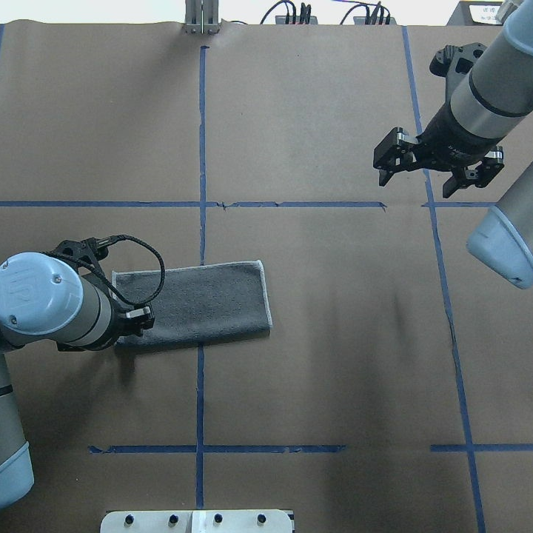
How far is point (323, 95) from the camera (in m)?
0.982
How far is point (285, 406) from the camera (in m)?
0.781
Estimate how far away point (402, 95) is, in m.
0.981
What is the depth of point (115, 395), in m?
0.784
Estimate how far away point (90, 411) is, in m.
0.773
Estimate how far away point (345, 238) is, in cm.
88.0
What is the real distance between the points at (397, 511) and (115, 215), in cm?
62.9
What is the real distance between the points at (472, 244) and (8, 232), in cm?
70.5
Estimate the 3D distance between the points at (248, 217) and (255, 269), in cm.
9.9
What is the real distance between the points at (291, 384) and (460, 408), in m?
0.257
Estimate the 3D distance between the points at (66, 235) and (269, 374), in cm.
40.7
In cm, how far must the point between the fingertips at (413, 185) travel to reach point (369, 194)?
17.3
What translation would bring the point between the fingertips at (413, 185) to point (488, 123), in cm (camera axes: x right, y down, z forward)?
0.2, -3.3, -19.8
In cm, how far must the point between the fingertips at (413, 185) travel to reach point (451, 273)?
20.6
